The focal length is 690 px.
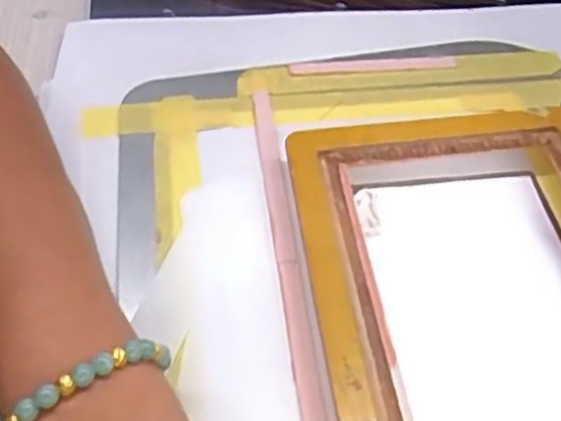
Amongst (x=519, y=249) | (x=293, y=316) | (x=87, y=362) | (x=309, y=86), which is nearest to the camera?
(x=87, y=362)

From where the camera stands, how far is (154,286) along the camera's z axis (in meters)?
0.332

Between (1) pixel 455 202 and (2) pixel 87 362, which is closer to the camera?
(2) pixel 87 362

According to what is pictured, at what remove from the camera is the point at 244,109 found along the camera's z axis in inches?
16.05

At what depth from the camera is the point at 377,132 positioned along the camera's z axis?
37.1 centimetres

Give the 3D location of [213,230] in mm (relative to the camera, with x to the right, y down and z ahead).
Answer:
(-34, 9, 352)

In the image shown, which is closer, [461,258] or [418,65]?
[461,258]

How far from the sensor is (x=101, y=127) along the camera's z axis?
39.3cm

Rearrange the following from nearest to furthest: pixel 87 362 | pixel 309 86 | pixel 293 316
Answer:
pixel 87 362 < pixel 293 316 < pixel 309 86

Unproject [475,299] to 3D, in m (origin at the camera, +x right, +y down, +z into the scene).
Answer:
(0.104, 0.047, 0.371)

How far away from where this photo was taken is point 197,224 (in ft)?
1.161

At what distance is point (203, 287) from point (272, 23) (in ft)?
0.691

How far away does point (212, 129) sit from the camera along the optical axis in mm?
393

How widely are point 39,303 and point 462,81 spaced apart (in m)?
0.290

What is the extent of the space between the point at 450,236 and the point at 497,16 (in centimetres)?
21.2

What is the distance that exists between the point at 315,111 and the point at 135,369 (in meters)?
0.205

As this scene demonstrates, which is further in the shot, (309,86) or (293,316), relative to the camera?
(309,86)

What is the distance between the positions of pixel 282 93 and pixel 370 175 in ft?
0.277

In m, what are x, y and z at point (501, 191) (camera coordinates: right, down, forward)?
(0.121, -0.010, 0.377)

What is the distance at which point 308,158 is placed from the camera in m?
0.365

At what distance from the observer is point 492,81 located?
1.426ft

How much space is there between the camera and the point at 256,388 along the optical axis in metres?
0.306

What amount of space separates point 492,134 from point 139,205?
191 millimetres
